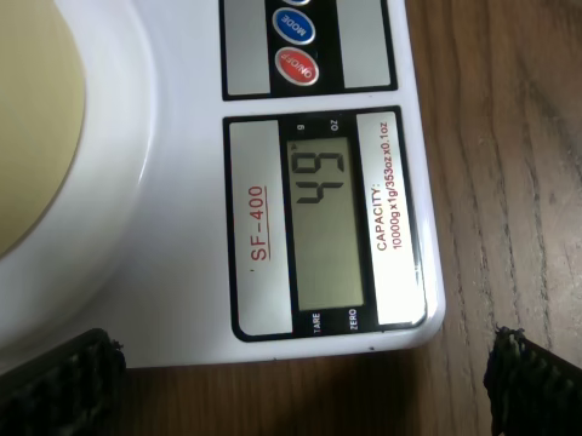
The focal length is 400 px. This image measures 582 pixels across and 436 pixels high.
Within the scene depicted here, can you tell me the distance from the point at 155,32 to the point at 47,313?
93 mm

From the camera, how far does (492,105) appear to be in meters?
0.134

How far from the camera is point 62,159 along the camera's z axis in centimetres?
10.3

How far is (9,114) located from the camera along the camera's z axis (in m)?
0.078

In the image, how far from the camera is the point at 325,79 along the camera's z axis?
12.6 centimetres

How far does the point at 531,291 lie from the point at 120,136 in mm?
134

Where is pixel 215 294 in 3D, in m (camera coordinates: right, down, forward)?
(-0.022, 0.022, 0.114)

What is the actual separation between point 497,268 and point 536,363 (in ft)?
0.167

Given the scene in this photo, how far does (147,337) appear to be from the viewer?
114mm

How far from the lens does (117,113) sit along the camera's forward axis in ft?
0.374

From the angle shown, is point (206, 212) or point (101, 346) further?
point (206, 212)

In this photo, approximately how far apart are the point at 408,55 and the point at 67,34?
9.9cm

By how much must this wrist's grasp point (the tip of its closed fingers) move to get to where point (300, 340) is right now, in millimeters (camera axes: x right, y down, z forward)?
(-1, 1, 15)

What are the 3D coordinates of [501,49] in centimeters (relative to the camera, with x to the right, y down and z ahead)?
(7.5, -6.1, 13.7)

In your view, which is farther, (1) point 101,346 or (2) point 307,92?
(2) point 307,92

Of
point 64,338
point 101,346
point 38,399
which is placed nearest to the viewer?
point 38,399

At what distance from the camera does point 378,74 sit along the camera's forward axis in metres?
0.126

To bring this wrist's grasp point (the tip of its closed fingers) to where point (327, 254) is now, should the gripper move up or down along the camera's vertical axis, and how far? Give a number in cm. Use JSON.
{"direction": "up", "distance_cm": 2.3}

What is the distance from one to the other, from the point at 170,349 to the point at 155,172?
0.170 feet

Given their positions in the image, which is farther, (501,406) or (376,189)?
(376,189)

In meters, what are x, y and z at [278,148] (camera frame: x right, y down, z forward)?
(-0.004, -0.021, 0.122)

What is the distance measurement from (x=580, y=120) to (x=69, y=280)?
169 mm

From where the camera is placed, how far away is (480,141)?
132 mm

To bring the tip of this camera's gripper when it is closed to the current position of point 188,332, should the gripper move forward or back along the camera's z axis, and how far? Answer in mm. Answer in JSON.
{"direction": "forward", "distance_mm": 18}

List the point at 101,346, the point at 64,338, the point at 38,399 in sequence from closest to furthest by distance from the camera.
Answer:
the point at 38,399, the point at 101,346, the point at 64,338

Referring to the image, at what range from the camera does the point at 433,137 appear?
0.443 feet

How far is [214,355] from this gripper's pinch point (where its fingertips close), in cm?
3.0
